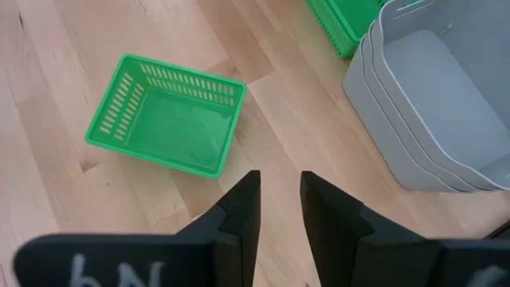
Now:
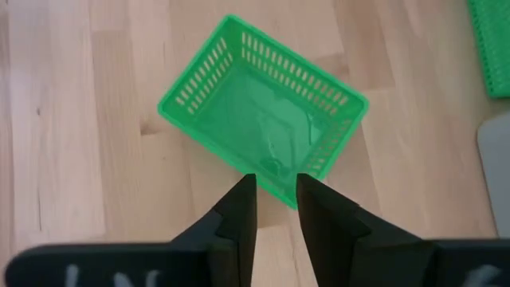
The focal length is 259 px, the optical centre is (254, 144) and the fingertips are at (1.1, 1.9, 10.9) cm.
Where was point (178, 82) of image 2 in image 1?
[96, 115]
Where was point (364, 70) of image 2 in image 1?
[248, 66]
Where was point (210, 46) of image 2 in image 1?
[117, 81]
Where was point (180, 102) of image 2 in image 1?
[105, 131]
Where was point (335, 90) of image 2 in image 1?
[222, 85]
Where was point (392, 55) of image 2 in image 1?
[265, 49]
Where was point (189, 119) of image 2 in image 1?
[120, 144]
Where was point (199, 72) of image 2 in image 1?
[114, 104]
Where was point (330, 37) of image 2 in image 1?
[215, 50]
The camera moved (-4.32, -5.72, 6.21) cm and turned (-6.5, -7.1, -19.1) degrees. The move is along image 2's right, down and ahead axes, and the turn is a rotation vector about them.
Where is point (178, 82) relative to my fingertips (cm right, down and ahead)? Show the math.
Same point in image 1: (96, 115)
Lens distortion: small
Corrected for the turn = (96, 115) rotated by (6.5, 7.1, 19.1) degrees = (155, 44)
Disparity in y = 44 - 82 = -38 px
Pixels from centre = 44 - 144 = -100 px
Depth = (focal length · move down - pixels from centre · move ahead) / disparity = (259 · (-5.72) - (-100) · 6.21) / (-38) = (-1481.48 - (-621)) / (-38) = -860.48 / (-38) = 22.6 cm
Right of the camera = (x - centre x) · depth / focal length = (178 - 254) · 22.6 / 259 = -6.6 cm
Down from the camera = (y - centre y) · depth / focal length = (82 - 144) · 22.6 / 259 = -5.4 cm
Offset = (right, down, depth) - fingertips = (-6.6, -5.4, 22.6) - (1.1, 1.9, 10.9) = (-7.7, -7.3, 11.7) cm
Would closing now pinch that exact spot? no
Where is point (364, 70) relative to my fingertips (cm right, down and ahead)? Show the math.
Same point in image 1: (248, 66)
Lens distortion: small
Corrected for the turn = (248, 66) rotated by (6.5, 7.1, 19.1) degrees = (312, 40)
Disparity in x = 312 - 364 = -52 px
Pixels from centre = 312 - 254 = 58 px
Depth = (focal length · move right - pixels from centre · move ahead) / disparity = (259 · (-4.32) - 58 · 6.21) / (-52) = (-1118.88 - 360.18) / (-52) = -1479.06 / (-52) = 28.4 cm
Right of the camera = (x - centre x) · depth / focal length = (364 - 254) · 28.4 / 259 = 12.1 cm
Down from the camera = (y - centre y) · depth / focal length = (70 - 144) · 28.4 / 259 = -8.1 cm
Offset = (right, down, depth) - fingertips = (12.1, -8.1, 28.4) - (1.1, 1.9, 10.9) = (11.0, -10.0, 17.5) cm
Would closing now pinch that exact spot? no
